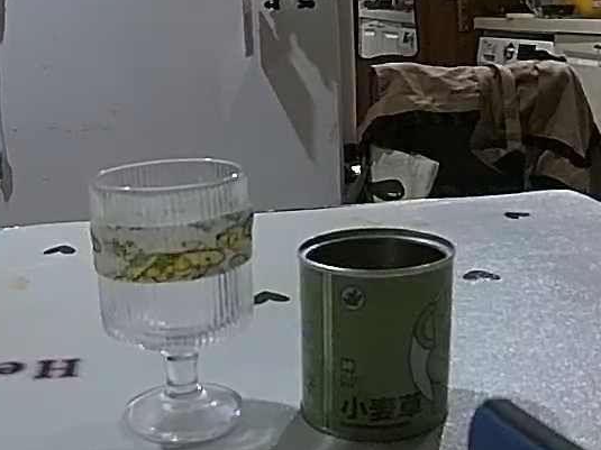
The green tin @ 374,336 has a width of 3 inches.
